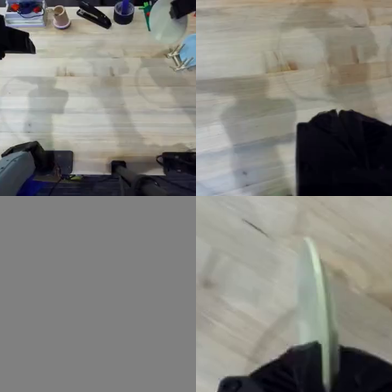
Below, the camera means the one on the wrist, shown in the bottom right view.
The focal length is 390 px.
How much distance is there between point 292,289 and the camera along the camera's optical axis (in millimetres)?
454

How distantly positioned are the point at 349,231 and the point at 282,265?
0.285ft

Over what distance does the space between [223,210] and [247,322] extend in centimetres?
13.0

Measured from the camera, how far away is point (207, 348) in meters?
0.454

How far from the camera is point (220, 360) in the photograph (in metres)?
0.453

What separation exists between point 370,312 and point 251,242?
159 mm

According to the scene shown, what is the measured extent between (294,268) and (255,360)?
11.7cm

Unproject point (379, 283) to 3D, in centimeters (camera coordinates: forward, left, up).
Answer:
(45.2, -10.0, 1.2)

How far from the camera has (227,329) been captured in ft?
1.490

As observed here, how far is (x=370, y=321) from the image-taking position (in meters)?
0.451

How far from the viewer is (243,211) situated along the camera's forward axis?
458 mm

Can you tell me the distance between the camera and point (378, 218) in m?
0.454

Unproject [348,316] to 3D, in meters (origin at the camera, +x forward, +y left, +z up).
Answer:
(0.452, -0.064, -0.027)

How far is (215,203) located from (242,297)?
11.1 centimetres

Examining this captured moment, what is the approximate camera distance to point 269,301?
45.4 centimetres

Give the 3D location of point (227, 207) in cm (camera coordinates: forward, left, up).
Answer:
(45.9, 7.4, 9.7)

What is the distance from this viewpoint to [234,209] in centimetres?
45.8
